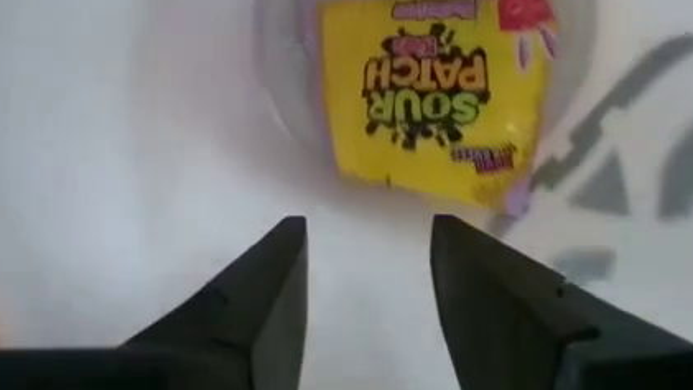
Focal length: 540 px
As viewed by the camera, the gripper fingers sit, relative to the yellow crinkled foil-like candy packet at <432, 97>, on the left.
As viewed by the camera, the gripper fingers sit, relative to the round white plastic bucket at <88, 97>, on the right.
